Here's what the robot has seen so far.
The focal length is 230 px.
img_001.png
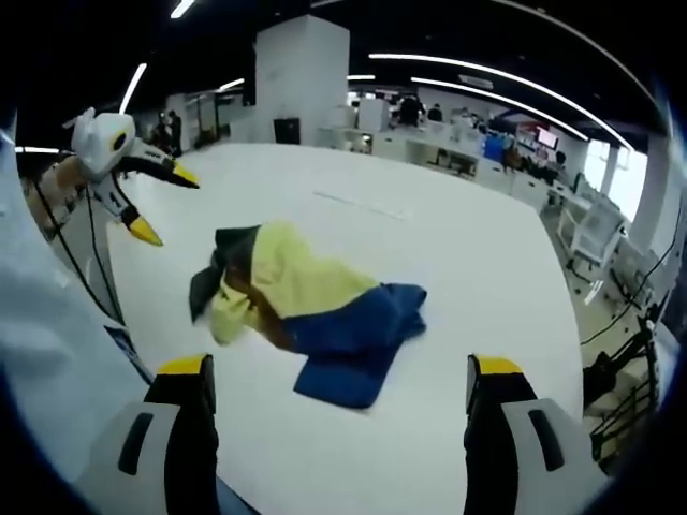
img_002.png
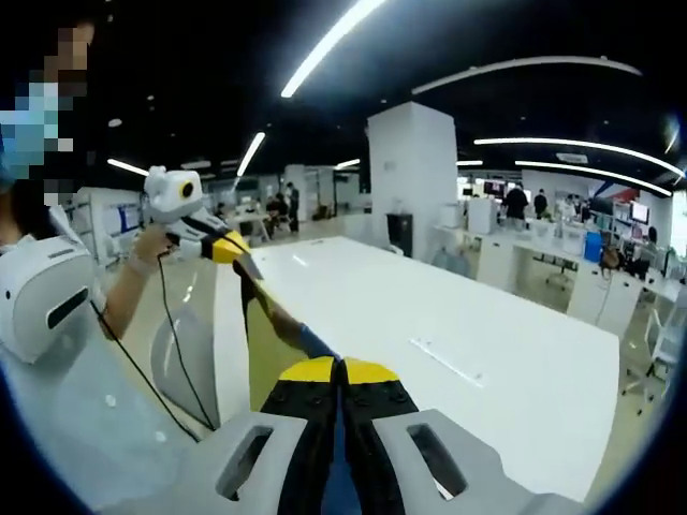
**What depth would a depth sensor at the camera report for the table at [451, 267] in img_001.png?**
About 38.6cm.

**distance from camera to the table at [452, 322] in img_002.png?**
About 72.1cm.

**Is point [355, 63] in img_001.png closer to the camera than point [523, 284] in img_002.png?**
Nope.

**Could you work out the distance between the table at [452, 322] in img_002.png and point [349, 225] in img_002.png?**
About 177.8cm.

